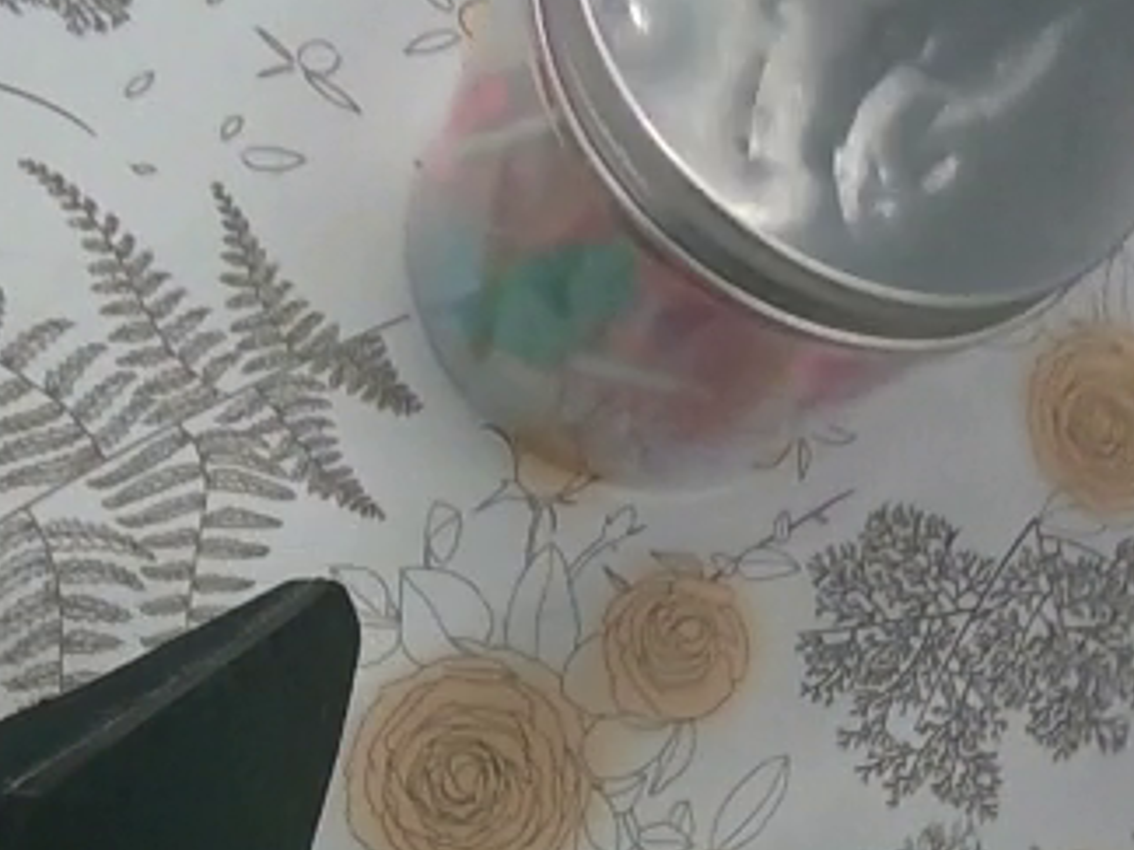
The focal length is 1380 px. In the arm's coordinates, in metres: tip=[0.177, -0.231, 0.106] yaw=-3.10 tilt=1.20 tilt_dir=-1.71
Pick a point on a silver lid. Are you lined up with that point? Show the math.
Silver lid: pixel (862, 22)
Going straight down, the gripper lands at: (531, 696)
Gap right in the picture ≈ 0.008 m
Gap up in the picture ≈ 0.067 m
Picture right, in the arm's axes = (cos(yaw), sin(yaw)) = (cos(-3.10), sin(-3.10)) = (-0.999, -0.042)
Picture up, in the arm's axes = (-sin(yaw), cos(yaw)) = (0.042, -0.999)
Move = gap right * picture right + gap up * picture up = 0.008 * (-0.999, -0.042) + 0.067 * (0.042, -0.999) = (-0.005, -0.067) m
Target = tip + move = (0.177, -0.231) + (-0.005, -0.067) = (0.172, -0.298) m
Length of the move = sqrt((-0.005)^2 + (-0.067)^2) = 0.067 m
Lined up (within 0.02 m)? 0.067 >= 0.02, so no
